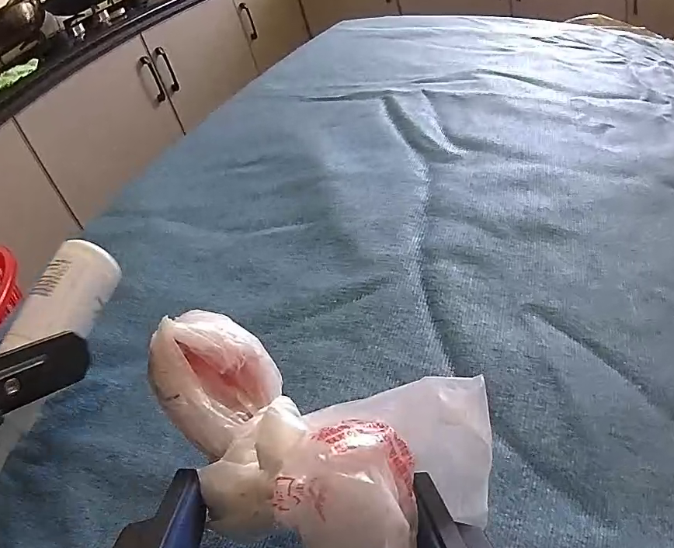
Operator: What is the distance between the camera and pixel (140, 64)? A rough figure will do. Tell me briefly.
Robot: The z-distance from the camera to pixel (140, 64) is 99 cm.
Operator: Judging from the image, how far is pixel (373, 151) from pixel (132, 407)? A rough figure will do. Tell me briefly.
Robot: The estimated distance from pixel (132, 407) to pixel (373, 151) is 19 cm.
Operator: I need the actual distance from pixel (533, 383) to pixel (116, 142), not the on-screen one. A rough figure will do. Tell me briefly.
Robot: Measured in 3D, the distance from pixel (533, 383) to pixel (116, 142) is 105 cm.
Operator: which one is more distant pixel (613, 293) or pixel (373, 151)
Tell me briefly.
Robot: Depth comparison of pixel (613, 293) and pixel (373, 151): the farther is pixel (373, 151).
